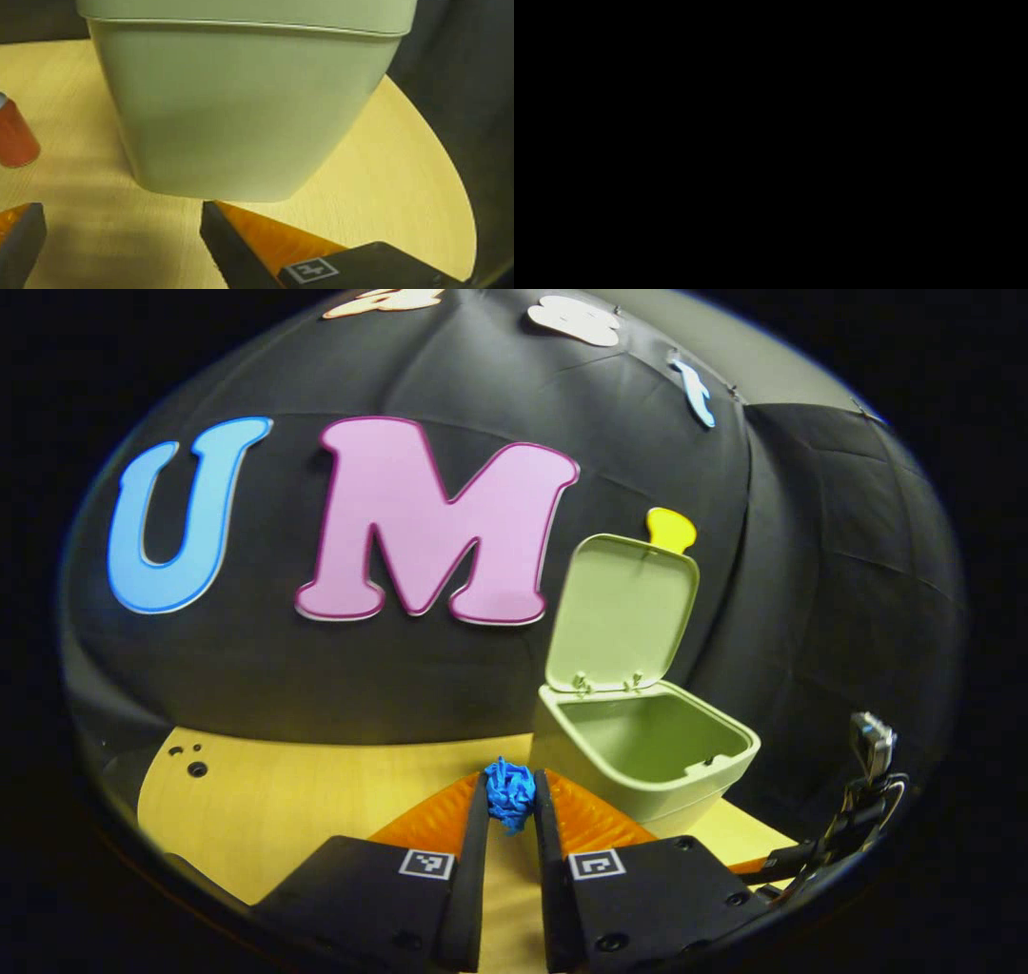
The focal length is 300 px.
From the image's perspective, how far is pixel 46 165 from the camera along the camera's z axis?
11.61 inches

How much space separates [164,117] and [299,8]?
13.3 cm

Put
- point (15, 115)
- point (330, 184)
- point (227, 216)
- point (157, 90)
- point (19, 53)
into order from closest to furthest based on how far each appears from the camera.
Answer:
point (227, 216) → point (157, 90) → point (15, 115) → point (330, 184) → point (19, 53)

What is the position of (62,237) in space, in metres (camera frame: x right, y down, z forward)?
(-0.183, 0.116, 0.243)

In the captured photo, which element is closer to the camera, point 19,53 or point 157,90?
point 157,90

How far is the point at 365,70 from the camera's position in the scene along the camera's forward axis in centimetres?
19.5

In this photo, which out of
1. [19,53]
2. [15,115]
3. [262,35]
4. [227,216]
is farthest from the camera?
[19,53]

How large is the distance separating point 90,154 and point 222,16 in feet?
0.902

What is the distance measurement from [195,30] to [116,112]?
112 mm

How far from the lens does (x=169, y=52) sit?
0.549 feet

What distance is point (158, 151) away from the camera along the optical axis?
0.249 meters

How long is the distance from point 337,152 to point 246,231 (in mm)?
320

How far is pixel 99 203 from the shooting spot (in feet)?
0.935

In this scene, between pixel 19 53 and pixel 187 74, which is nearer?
pixel 187 74

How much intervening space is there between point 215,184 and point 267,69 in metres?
0.157

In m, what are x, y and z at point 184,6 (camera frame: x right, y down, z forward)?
(-0.034, -0.084, 0.143)

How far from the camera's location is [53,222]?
0.250m

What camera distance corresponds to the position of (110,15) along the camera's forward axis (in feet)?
0.456

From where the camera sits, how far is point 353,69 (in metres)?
0.192

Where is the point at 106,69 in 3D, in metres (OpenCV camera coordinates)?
(-0.100, -0.058, 0.178)

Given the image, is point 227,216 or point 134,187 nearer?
point 227,216

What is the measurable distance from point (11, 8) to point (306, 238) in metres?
0.657

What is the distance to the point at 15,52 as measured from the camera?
44.5 cm
